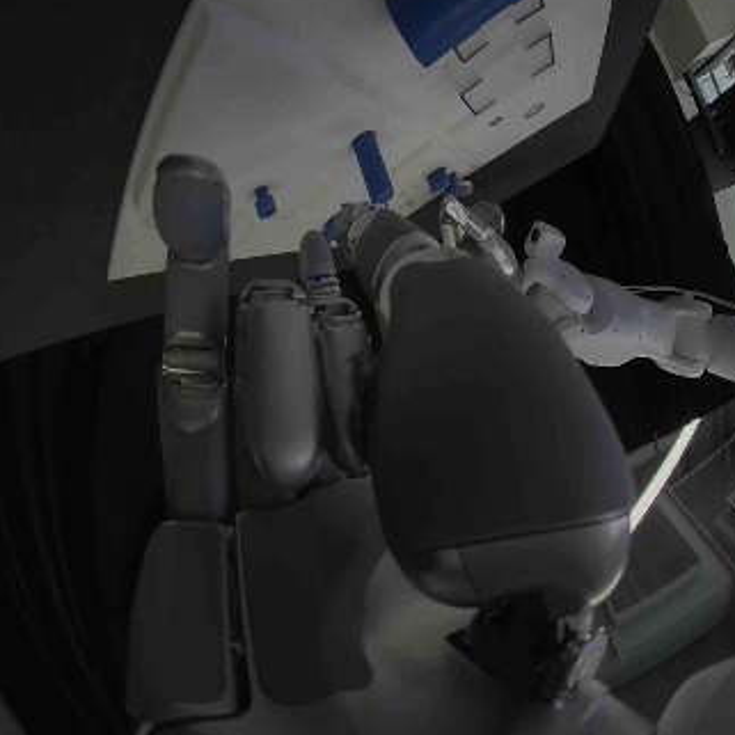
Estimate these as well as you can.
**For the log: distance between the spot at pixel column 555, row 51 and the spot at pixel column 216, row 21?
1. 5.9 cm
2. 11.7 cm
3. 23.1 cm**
3.

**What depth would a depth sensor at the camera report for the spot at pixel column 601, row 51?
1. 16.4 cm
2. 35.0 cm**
1.

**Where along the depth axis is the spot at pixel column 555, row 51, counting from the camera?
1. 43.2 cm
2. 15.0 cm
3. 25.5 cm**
2.

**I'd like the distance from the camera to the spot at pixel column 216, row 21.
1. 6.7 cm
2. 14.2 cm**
1.

